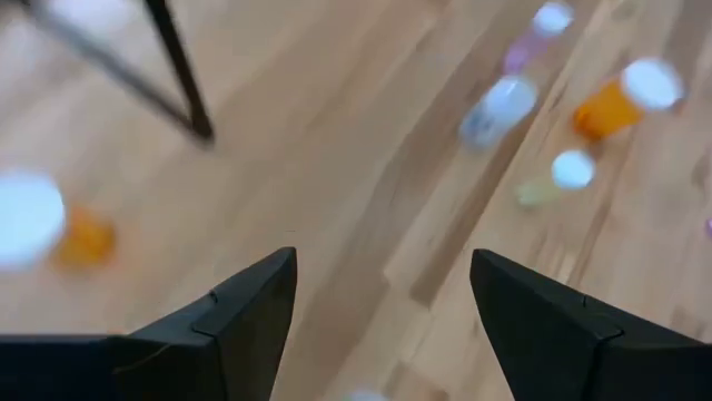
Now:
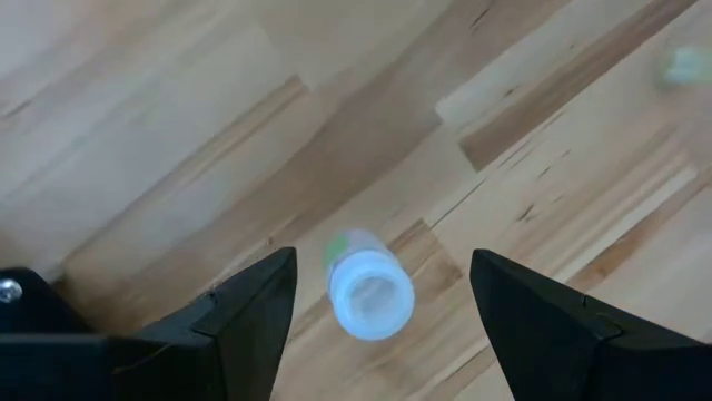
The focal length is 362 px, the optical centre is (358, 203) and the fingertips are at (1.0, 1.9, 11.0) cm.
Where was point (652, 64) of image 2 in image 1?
[509, 199]
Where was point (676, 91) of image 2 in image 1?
[535, 211]
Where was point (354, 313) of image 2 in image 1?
out of view
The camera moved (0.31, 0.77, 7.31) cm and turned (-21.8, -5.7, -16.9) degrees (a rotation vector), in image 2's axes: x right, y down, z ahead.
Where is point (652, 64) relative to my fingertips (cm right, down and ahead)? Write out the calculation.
Match in image 1: (509, 199)
Lens distortion: small
Corrected for the turn = (509, 199) rotated by (21.8, 5.7, 16.9) degrees = (579, 109)
Shift in x = 579 - 652 = -73 px
Pixels from centre = 579 - 358 = 221 px
Depth = (focal length * move right - pixels from centre * move ahead) / shift = (362 * 0.31 - 221 * 7.31) / (-73) = (112.22 - 1615.51) / (-73) = -1503.29 / (-73) = 20.6 cm
Right of the camera: about 17.0 cm
Down from the camera: about -8.1 cm
From the fingertips = (right, down, depth) - fingertips = (17.0, -8.1, 20.6) - (1.0, 1.9, 11.0) = (16.0, -10.0, 9.6) cm
Between the fingers? no
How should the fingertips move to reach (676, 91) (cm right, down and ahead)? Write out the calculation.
Match in image 1: (535, 211)
Lens distortion: small
Corrected for the turn = (535, 211) rotated by (21.8, 5.7, 16.9) degrees = (600, 130)
Shift in x = 600 - 676 = -76 px
Pixels from centre = 600 - 358 = 242 px
Depth = (focal length * move right - pixels from centre * move ahead) / shift = (362 * 0.31 - 242 * 7.31) / (-76) = (112.22 - 1769.02) / (-76) = -1656.8 / (-76) = 21.8 cm
Right of the camera: about 19.5 cm
Down from the camera: about -6.8 cm
From the fingertips = (right, down, depth) - fingertips = (19.5, -6.8, 21.8) - (1.0, 1.9, 11.0) = (18.5, -8.7, 10.8) cm
Between the fingers? no
